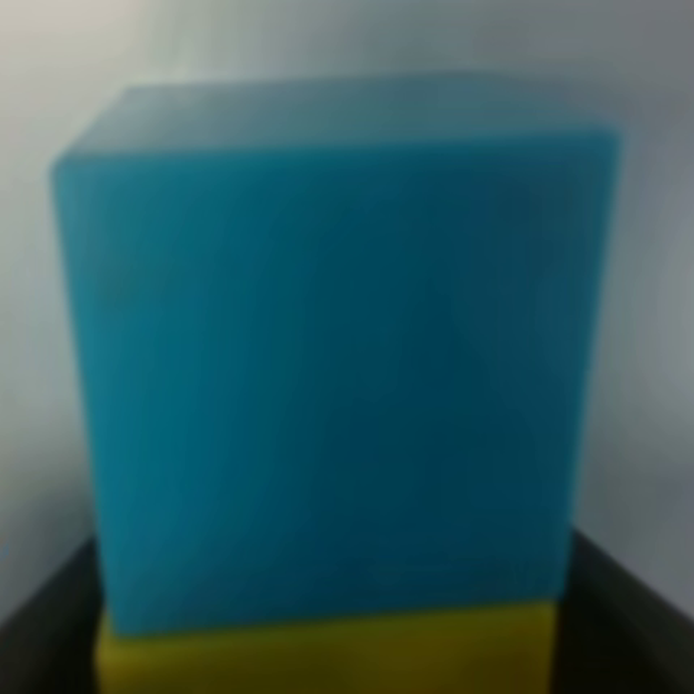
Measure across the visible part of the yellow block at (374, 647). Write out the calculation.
Actual size ≈ 5.0 cm
Edges: (94, 647), (553, 647)
Size in the image = 553 - 94 = 459 px
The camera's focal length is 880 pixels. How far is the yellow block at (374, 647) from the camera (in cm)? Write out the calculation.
Distance = focal length * actual size / size in the image = 880 * 5.0 / 459 = 9.6 cm
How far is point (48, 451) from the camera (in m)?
0.129
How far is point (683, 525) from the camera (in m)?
0.145
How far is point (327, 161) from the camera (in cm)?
7.2
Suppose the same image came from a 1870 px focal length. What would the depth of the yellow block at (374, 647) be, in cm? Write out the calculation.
Distance = focal length * actual size / size in the image = 1870 * 5.0 / 459 = 20.4 cm
